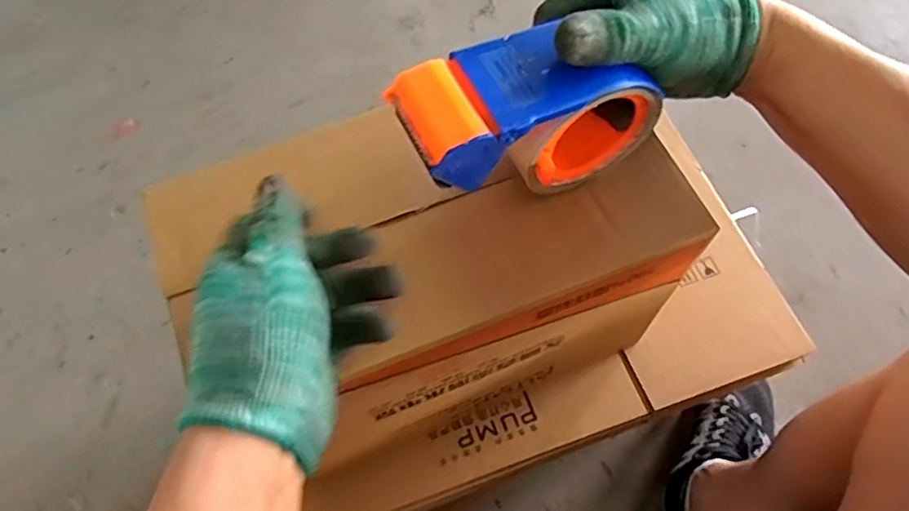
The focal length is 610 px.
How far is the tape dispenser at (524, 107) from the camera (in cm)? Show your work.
Opposite edges: (417, 151), (654, 80)
Actual size ≈ 13.8 cm
Size in pixels = √((654 - 417)² + (151 - 80)²) = 247 px
Depth = focal length × actual size / size in pixels = 610 × 13.8 / 247 = 34.1 cm
